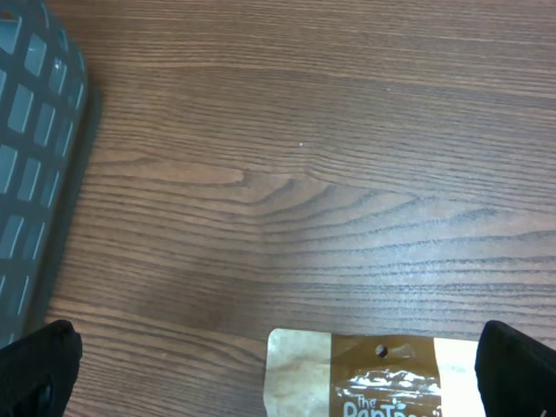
Prompt: Tell me which of the point at x=55, y=163 and the point at x=334, y=144 is more distant from the lens.
Response: That's the point at x=334, y=144.

Prompt: Checking: how far is the point at x=484, y=241 from the point at x=125, y=367, in cm?
Response: roughly 27.4 centimeters

Prompt: What's the distance from my viewpoint to the point at x=484, y=241, in cm?
Response: That's 26.7 centimeters.

Prompt: The point at x=67, y=79 is how far from the camera, in cm?
Response: Roughly 24.6 centimeters.

Prompt: How much depth separates the point at x=345, y=382 from the point at x=467, y=26, in cm?
Response: Approximately 5.6 centimeters.

Prompt: What's the range from the camera to the point at x=125, y=367, in cm?
Response: 27.2 centimeters from the camera.

Prompt: How far is the point at x=67, y=79 from the point at x=467, y=26, in cm?
Response: Around 30.1 centimeters.

